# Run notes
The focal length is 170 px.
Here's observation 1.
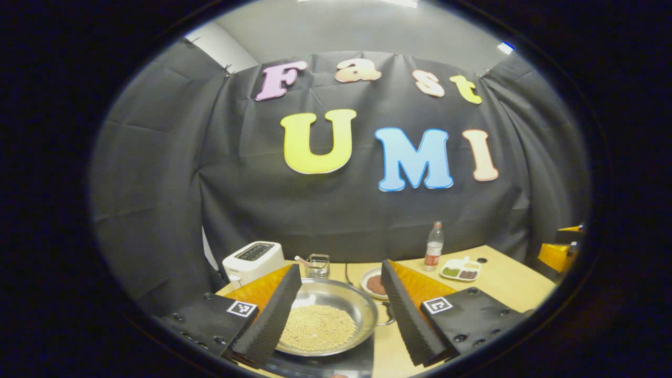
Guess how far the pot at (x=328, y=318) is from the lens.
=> 11.5 in
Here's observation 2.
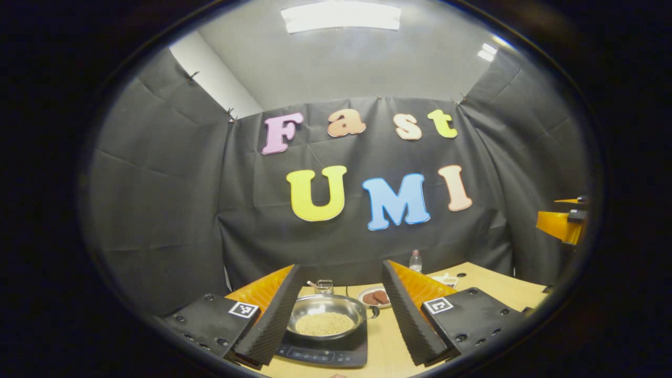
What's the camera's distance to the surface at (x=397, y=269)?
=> 4.8 in
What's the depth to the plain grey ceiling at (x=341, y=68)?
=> 70.4 in
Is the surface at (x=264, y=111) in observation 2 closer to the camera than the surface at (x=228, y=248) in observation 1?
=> nope
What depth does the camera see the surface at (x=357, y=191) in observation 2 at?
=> 36.7 in
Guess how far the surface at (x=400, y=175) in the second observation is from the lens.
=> 37.0 in
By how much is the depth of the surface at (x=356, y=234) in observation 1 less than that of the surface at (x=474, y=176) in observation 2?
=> 7.3 in
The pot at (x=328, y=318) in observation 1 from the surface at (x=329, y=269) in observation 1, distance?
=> 12.8 in
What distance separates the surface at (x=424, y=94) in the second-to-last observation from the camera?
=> 26.8 in
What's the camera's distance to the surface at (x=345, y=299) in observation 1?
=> 13.3 in
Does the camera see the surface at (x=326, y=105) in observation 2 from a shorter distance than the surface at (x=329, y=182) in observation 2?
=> nope
